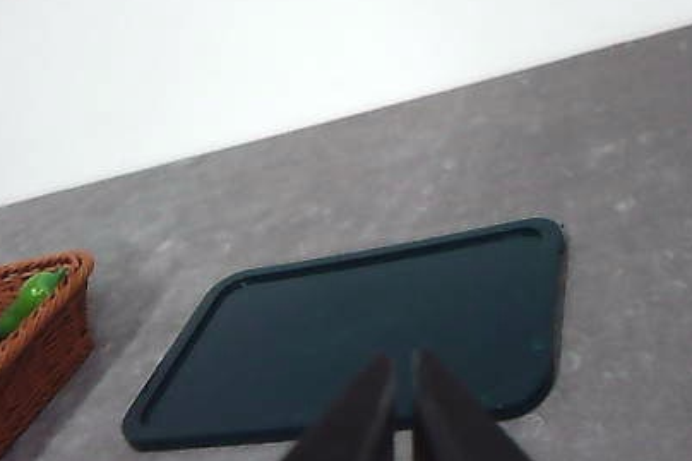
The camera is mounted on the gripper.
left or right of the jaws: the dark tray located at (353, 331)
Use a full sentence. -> With the gripper as reference, the dark tray located at (353, 331) sits to the left.
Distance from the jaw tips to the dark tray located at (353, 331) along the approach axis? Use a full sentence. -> In the pointing direction, the distance still to close between the jaws and the dark tray located at (353, 331) is 12.1 inches.
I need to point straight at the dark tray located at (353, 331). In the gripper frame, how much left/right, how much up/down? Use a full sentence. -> Aligning the claw with the dark tray located at (353, 331) in the gripper's own frame takes 1.1 inches left and 7.1 inches down.
